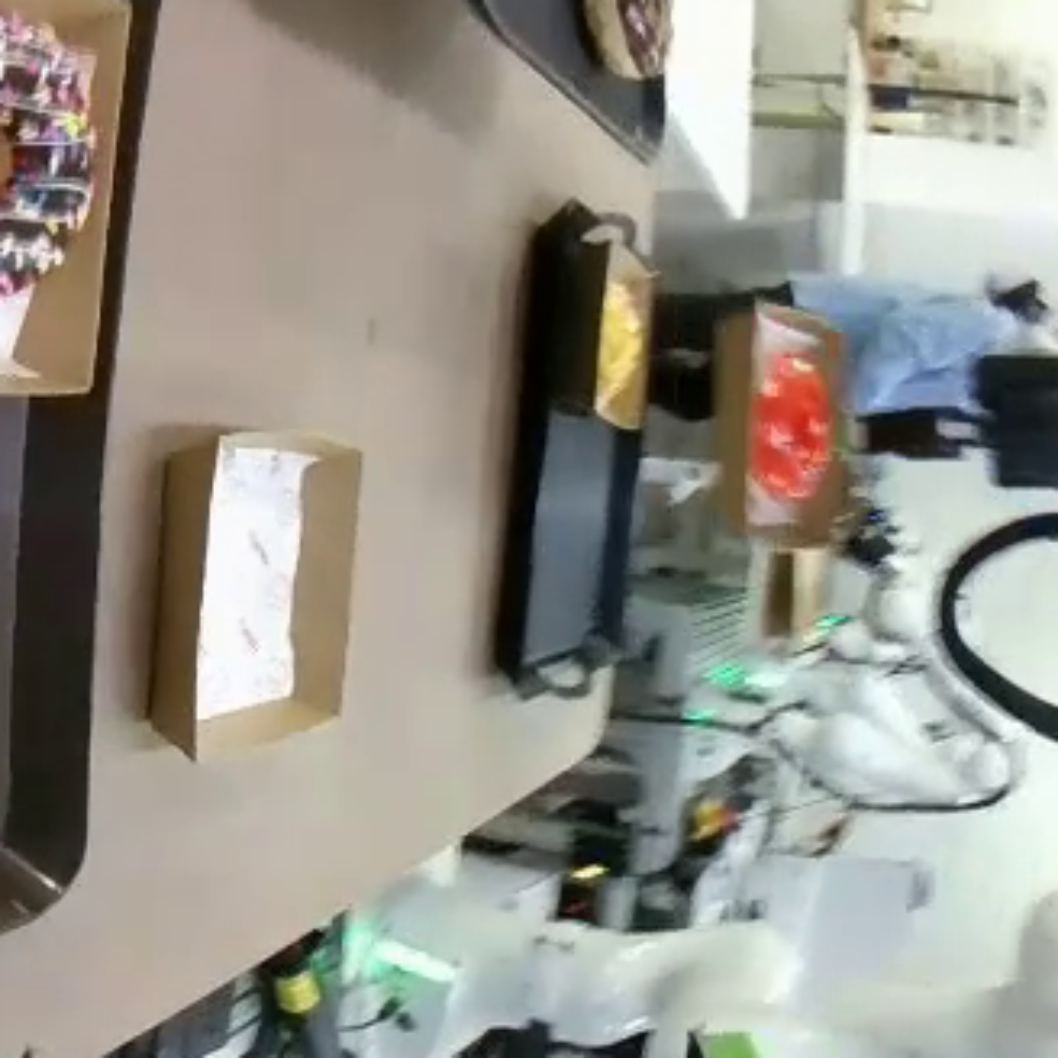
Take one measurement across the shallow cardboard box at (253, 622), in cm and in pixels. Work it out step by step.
True size: about 15.1 cm
Edges: (245, 749), (265, 434)
Size in pixels = sqrt((265 - 245)^2 + (749 - 434)^2) = 316 px
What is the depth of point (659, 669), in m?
2.646
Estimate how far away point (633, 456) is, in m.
1.056
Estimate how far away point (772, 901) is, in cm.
300.1
